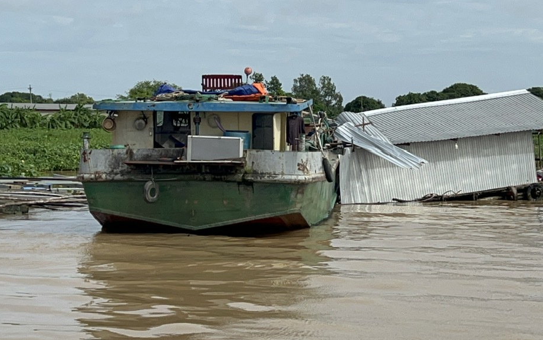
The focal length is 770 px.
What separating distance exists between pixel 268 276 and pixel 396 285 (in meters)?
1.42

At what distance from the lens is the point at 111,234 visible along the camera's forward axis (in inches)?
469

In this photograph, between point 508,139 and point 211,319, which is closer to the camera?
point 211,319

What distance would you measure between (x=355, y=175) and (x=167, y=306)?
481 inches

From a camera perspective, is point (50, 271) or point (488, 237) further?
point (488, 237)

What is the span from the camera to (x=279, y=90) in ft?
82.5

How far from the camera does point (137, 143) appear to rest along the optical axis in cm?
1209

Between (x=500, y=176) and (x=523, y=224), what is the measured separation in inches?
274

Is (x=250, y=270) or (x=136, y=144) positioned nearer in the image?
(x=250, y=270)

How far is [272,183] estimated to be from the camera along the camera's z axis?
435 inches

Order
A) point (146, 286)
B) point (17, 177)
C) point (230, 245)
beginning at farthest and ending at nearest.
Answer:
point (17, 177), point (230, 245), point (146, 286)

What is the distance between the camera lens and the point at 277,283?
8.07 m

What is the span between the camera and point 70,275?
8369 mm

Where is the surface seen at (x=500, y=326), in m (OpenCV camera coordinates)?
(1.87, 1.28, 6.23)

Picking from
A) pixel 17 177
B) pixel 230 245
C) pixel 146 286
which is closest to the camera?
pixel 146 286

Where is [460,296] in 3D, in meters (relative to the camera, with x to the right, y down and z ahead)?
(1.82, 1.22, 7.39)

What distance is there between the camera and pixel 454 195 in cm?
1975

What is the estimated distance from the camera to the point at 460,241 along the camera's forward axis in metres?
11.5

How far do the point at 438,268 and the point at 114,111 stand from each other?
572cm

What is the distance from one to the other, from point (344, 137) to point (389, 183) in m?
1.92

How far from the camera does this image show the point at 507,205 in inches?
738

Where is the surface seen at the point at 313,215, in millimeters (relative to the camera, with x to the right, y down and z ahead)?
(689, 751, 12641)

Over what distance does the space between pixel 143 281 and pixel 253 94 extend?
4853 mm
